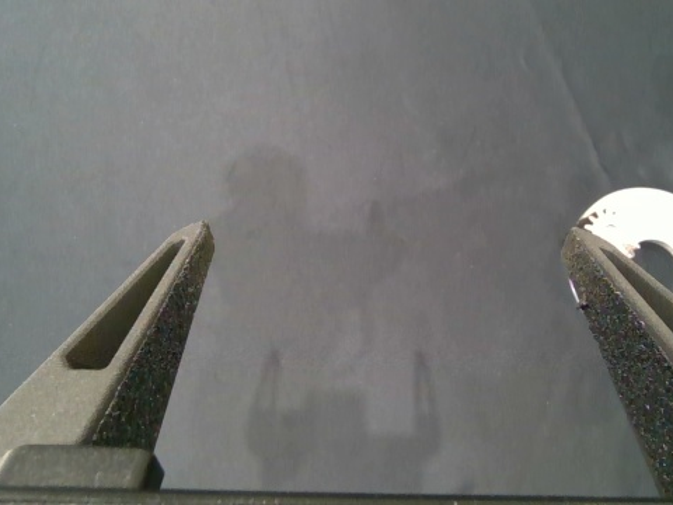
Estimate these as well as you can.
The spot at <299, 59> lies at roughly 395 millimetres from the camera.
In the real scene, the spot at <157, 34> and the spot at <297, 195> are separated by 194 millimetres, point to point.
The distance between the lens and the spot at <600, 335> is 104 millimetres.
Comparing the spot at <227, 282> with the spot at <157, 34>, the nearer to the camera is the spot at <227, 282>.
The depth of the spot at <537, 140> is 382 millimetres.
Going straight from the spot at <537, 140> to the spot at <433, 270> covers 149 millimetres.
